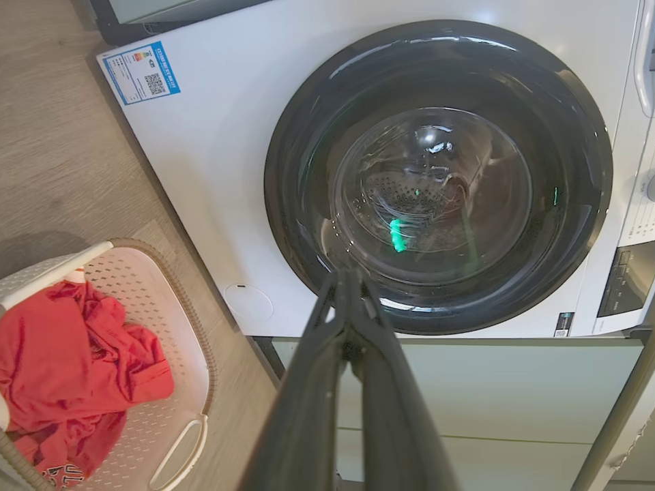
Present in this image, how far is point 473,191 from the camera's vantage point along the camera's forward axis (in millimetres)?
472

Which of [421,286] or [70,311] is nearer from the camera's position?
[70,311]

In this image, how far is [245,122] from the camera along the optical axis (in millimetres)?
492

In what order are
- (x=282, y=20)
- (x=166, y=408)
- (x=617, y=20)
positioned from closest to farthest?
(x=617, y=20)
(x=282, y=20)
(x=166, y=408)

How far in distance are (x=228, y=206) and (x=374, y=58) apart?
34.5 centimetres

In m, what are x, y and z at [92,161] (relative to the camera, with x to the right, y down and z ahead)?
(-0.354, -0.127, 0.525)

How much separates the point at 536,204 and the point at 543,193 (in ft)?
0.069

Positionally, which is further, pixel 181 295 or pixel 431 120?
pixel 181 295

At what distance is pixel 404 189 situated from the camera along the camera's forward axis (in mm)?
505

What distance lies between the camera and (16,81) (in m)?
0.433

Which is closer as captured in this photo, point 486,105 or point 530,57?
point 530,57

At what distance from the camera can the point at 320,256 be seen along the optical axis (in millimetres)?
562

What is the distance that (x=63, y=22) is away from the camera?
48.7 centimetres

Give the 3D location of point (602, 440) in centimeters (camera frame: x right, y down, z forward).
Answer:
(66.5, 47.7, 74.5)

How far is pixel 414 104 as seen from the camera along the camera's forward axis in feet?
1.362

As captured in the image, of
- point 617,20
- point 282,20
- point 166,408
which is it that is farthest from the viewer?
point 166,408

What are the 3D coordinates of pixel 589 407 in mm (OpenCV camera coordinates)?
(584, 365, 695)

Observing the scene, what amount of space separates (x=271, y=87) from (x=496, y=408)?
2.804 ft

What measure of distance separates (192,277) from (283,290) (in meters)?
0.192

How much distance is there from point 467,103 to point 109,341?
542mm

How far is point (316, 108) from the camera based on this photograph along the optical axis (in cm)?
42.6

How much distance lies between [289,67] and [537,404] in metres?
0.856

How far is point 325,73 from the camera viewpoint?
39.8cm
